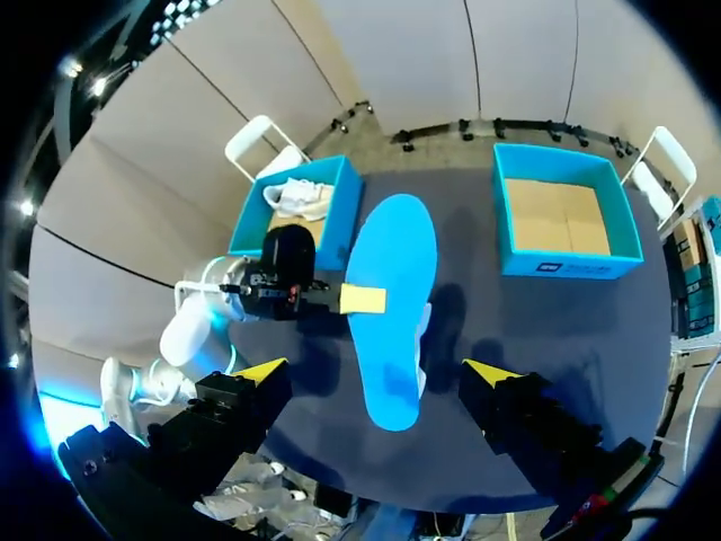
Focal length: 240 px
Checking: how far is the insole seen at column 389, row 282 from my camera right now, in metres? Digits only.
0.22
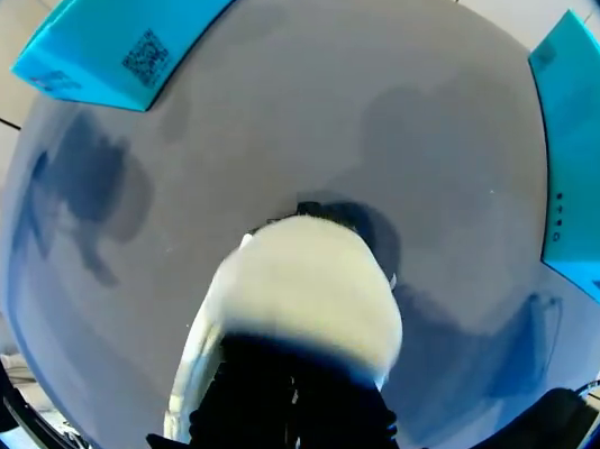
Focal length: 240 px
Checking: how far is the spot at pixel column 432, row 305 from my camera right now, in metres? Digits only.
0.14
